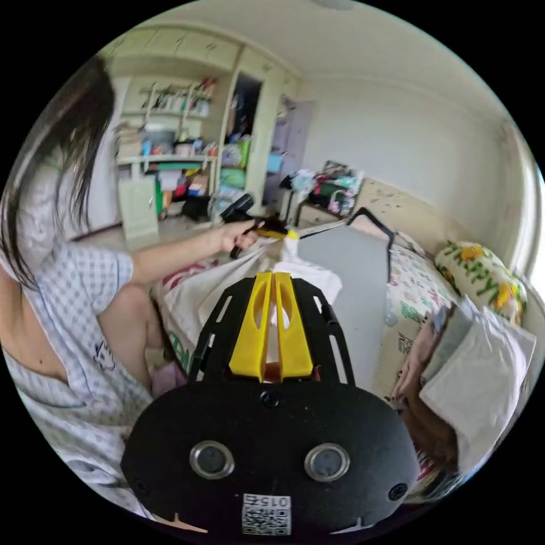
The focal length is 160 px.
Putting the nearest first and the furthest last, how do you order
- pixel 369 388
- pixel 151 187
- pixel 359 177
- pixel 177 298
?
pixel 369 388
pixel 177 298
pixel 151 187
pixel 359 177

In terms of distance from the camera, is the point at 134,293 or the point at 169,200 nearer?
the point at 134,293

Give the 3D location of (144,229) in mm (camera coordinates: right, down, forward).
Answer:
(-1568, -553, 1591)

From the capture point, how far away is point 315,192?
2066 millimetres

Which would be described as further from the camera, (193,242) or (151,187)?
(151,187)

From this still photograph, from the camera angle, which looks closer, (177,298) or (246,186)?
(177,298)

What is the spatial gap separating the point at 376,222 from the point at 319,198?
856 mm

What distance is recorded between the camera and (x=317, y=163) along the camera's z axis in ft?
7.358

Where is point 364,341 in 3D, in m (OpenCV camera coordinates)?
(0.239, 0.173, 0.347)

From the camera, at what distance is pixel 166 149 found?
53.48 inches

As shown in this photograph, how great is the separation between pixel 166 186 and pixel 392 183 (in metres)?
3.120

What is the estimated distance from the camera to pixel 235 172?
2.096 m

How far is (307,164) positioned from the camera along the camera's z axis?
2348 millimetres

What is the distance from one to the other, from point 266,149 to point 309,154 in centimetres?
74.2

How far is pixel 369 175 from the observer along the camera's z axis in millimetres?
1834

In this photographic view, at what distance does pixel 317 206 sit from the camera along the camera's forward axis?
2.024m

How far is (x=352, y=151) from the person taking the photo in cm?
183.6

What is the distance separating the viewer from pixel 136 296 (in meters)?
0.321

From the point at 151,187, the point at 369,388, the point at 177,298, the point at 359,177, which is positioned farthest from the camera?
the point at 359,177

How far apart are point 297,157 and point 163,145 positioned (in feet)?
6.998

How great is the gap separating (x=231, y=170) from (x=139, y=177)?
1.275 meters

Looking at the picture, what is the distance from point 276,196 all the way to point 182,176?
1759 millimetres

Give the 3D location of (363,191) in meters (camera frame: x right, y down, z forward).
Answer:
(1.353, -1.184, 1.916)
